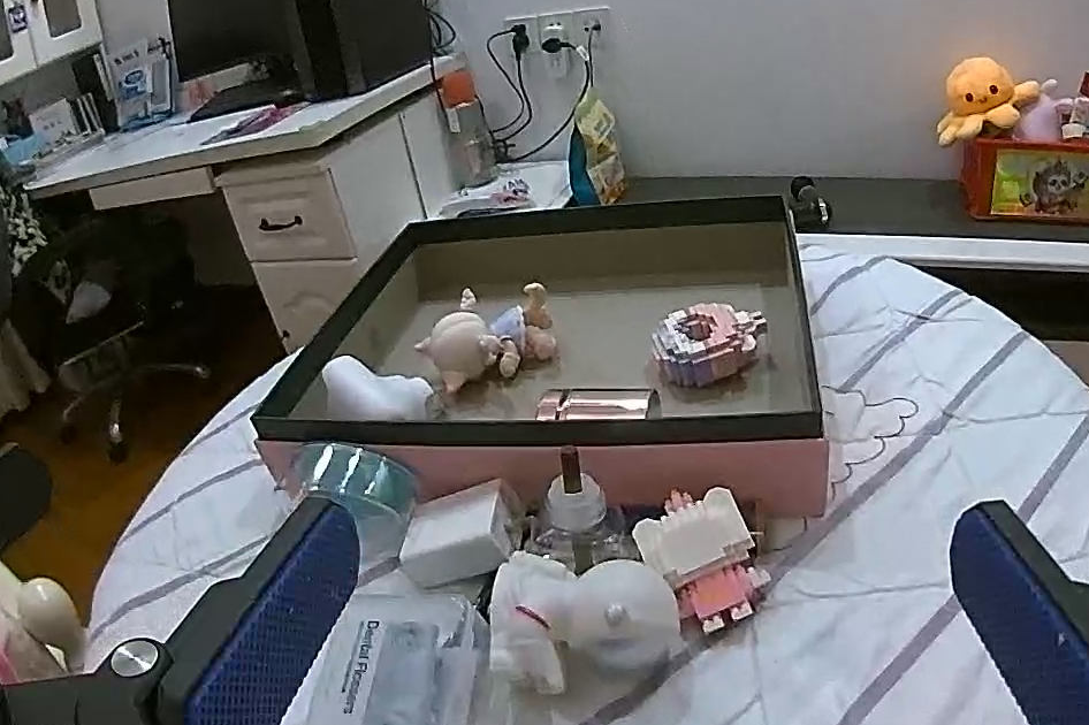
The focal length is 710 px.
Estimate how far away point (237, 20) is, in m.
1.431
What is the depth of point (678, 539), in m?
0.261
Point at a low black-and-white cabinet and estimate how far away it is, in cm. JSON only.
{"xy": [1043, 256], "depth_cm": 107.1}
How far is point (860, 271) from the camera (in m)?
0.476
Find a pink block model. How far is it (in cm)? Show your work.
Location: (709, 342)
Endpoints: (653, 345), (761, 345)
Apparent span = 761 - 653 = 108 px
True span: about 5.9 cm
Depth = focal length * true span / apparent span = 710 * 5.9 / 108 = 38.8 cm
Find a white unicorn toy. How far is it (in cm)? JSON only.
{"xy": [577, 618], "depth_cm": 22.2}
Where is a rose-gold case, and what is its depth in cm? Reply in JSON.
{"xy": [594, 407], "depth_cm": 31.3}
